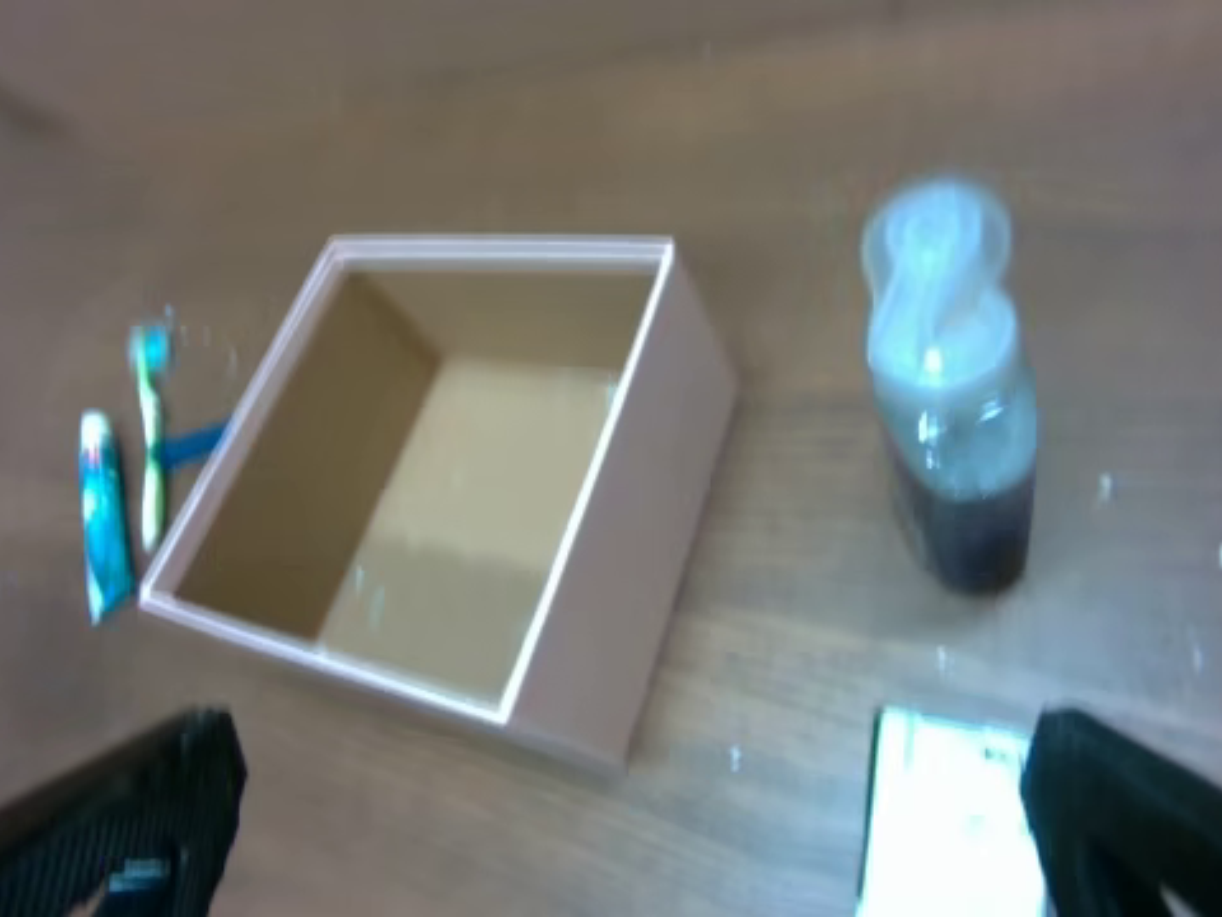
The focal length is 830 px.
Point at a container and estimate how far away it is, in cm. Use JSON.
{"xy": [434, 531], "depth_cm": 42.5}
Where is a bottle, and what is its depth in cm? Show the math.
Location: (953, 390)
Edge pixels: (876, 399), (1030, 376)
Size in the image = √((1030 - 876)² + (399 - 376)²) = 156 px
Actual size ≈ 4.3 cm
Distance = focal length · actual size / size in the image = 830 · 4.3 / 156 = 22.9 cm
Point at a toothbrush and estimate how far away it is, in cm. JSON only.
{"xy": [151, 334], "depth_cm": 60.8}
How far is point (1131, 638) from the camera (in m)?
0.294
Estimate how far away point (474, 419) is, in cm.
45.3
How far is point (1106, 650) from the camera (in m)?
0.295
